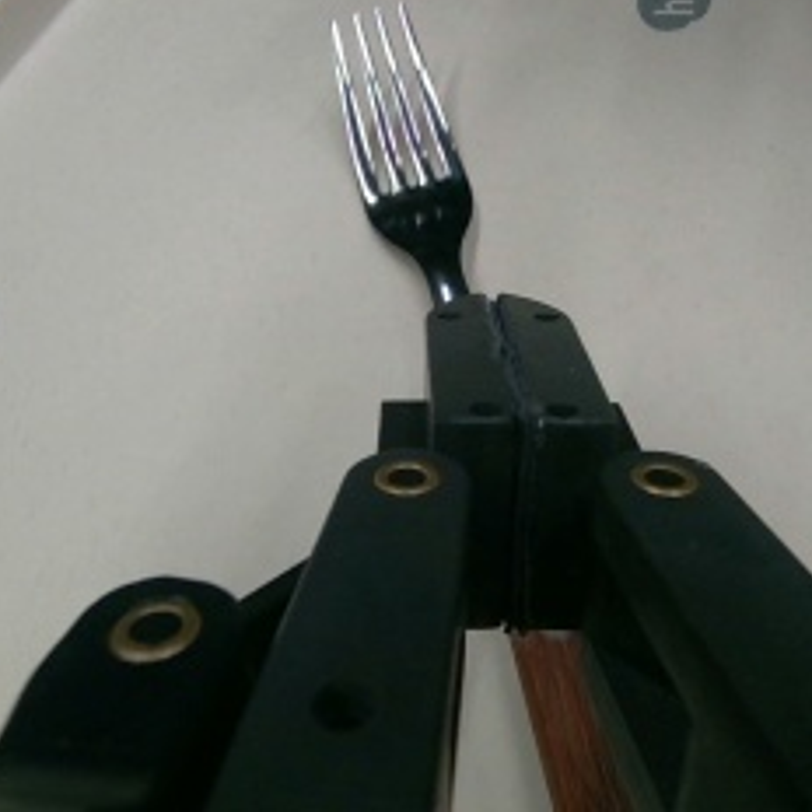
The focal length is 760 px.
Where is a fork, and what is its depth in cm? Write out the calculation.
Location: (411, 176)
Opposite edges: (358, 174), (454, 141)
Size in the image = sqrt((454 - 358)**2 + (174 - 141)**2) = 102 px
Physical size ~ 2.4 cm
Depth = focal length * physical size / size in the image = 760 * 2.4 / 102 = 17.9 cm
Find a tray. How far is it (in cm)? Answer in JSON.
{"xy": [789, 180], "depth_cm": 16.6}
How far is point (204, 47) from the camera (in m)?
0.212
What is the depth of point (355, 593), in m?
0.061
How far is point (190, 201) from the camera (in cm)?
18.2
